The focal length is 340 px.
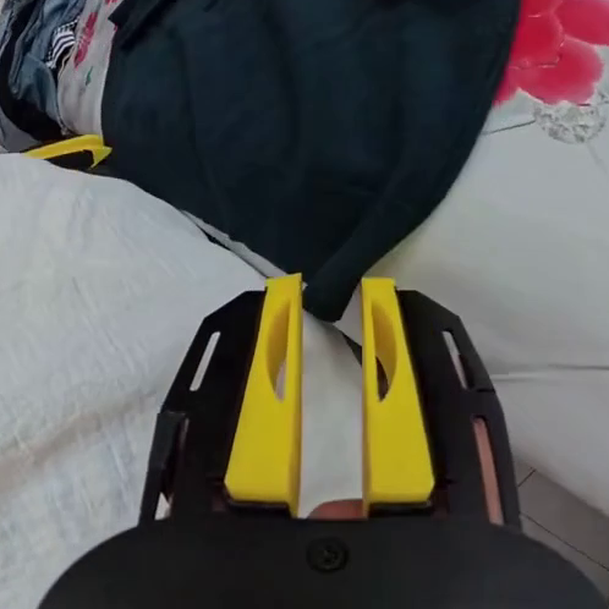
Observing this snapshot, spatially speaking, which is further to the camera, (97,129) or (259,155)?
(97,129)

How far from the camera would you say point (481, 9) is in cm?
11.5

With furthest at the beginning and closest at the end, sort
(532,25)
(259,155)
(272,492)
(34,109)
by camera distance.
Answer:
1. (34,109)
2. (259,155)
3. (532,25)
4. (272,492)

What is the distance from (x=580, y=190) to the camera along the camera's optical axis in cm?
11.1

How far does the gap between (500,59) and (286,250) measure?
0.554 feet

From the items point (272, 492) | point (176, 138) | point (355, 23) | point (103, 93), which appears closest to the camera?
point (272, 492)

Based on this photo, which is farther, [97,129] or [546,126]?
[97,129]

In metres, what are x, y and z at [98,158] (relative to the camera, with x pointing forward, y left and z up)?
(0.372, 0.268, 0.185)

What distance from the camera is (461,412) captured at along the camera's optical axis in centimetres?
7.1

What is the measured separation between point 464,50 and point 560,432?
7.54 inches

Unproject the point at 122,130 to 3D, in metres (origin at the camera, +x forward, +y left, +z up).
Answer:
(0.334, 0.213, 0.199)

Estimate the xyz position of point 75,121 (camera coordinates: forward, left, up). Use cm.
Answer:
(51.5, 44.5, 34.3)

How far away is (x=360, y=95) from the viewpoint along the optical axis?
0.536ft

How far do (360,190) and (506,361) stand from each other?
0.379 ft

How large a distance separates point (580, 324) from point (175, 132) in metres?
0.32

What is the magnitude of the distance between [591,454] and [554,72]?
181mm

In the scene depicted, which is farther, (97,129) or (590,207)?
(97,129)

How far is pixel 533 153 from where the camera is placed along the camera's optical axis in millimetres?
121

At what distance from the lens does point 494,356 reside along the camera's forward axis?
0.15 metres

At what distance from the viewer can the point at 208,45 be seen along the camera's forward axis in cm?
22.9

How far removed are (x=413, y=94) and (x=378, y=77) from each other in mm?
24

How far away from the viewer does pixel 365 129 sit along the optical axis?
0.542 feet

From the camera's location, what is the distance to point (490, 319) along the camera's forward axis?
5.74 inches
